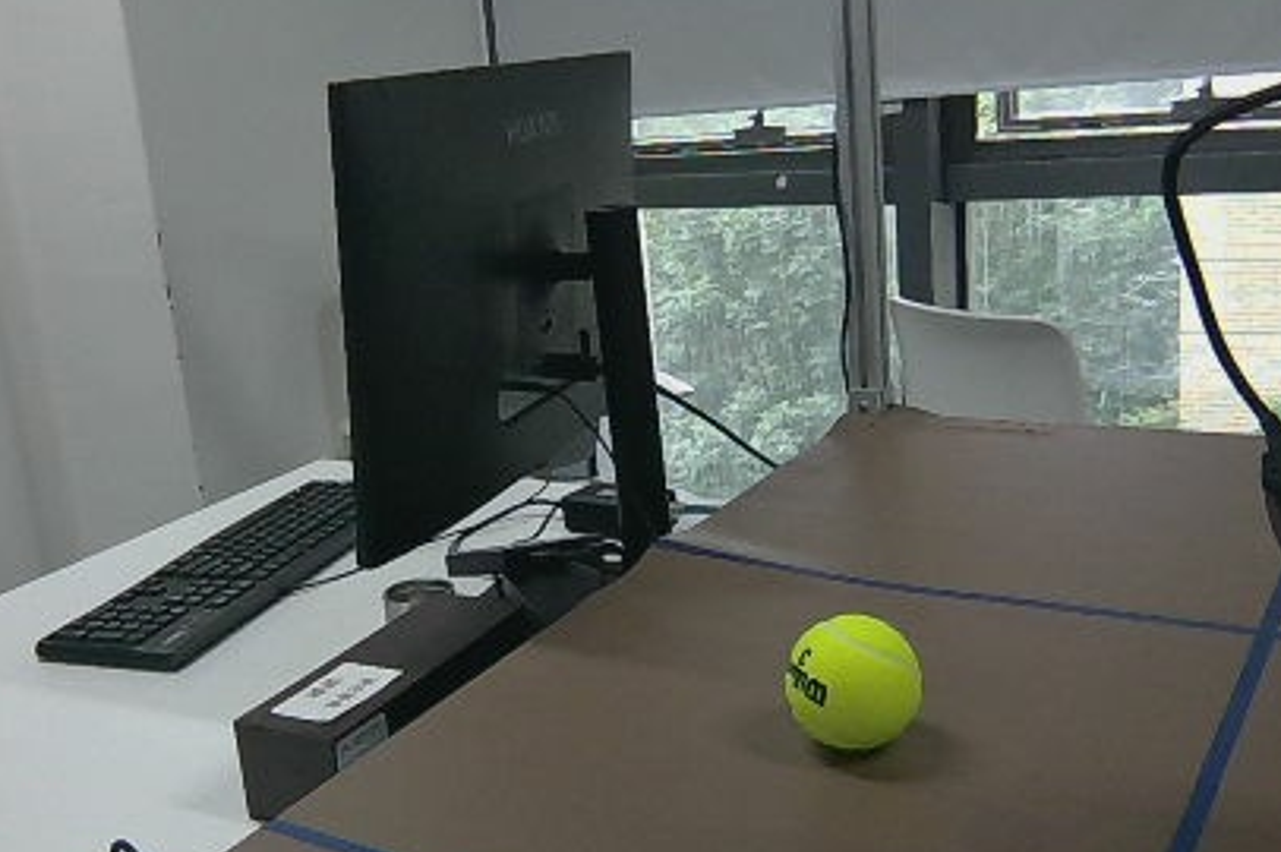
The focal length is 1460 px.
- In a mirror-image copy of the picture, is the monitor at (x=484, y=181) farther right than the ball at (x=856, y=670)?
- Yes.
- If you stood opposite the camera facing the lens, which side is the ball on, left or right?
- Left.
